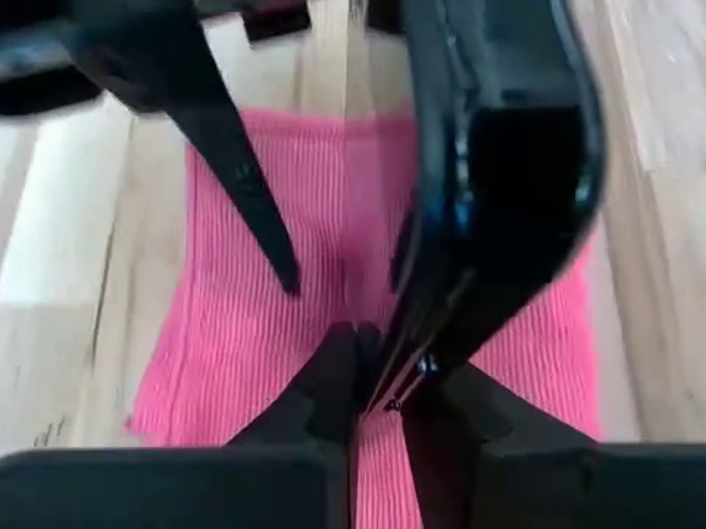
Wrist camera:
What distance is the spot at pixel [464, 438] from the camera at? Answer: 6.2 centimeters
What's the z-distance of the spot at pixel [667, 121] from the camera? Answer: 20.5 centimeters
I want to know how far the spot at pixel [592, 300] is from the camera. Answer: 17.8 centimeters
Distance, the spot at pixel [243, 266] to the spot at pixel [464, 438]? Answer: 13.1 centimeters
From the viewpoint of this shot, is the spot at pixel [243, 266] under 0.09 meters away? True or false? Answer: false
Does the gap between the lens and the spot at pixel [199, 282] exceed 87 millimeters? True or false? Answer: true
